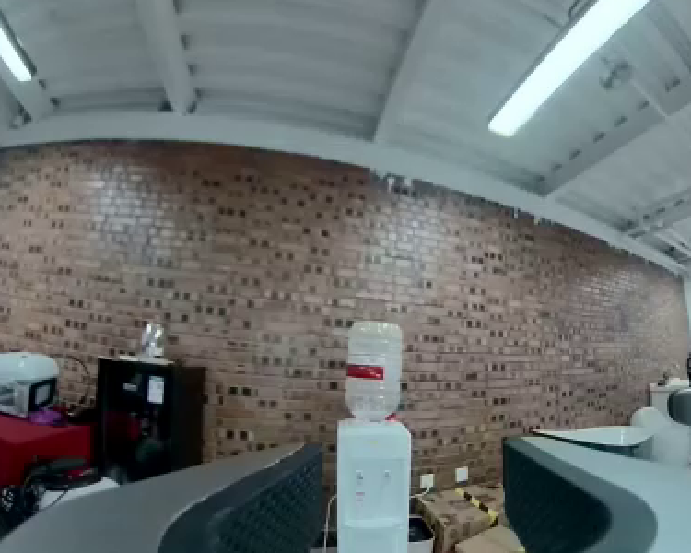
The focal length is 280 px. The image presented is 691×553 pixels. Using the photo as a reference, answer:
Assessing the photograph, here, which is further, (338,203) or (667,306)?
(667,306)

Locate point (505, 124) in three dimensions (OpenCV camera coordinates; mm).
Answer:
(890, -935, 1368)

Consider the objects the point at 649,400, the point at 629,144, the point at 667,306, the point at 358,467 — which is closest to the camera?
the point at 358,467

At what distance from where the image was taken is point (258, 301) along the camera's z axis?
1.61m

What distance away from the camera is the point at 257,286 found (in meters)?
1.64

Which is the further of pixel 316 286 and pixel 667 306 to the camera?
pixel 667 306

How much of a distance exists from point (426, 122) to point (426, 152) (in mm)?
242

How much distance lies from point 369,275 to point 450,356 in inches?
29.43

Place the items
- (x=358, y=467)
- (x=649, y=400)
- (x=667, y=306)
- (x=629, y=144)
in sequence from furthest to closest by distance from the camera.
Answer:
(x=667, y=306)
(x=649, y=400)
(x=629, y=144)
(x=358, y=467)

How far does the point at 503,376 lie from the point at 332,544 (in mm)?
1585

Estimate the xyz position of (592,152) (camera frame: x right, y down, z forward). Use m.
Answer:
(1.951, -1.118, 1.639)

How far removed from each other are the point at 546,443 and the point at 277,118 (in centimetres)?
237.9

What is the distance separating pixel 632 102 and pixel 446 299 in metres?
2.03

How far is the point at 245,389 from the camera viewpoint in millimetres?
1476

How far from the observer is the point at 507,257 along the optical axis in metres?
1.93

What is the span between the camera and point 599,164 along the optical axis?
5.372 feet

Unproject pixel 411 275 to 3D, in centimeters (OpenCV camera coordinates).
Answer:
(42.7, -1.0, 177.7)

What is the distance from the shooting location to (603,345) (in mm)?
1847

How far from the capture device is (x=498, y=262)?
190.2 cm

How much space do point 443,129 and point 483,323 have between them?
61.35 inches

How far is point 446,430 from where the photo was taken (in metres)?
1.52

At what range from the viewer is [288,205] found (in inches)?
70.79

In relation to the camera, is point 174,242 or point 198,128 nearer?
point 174,242
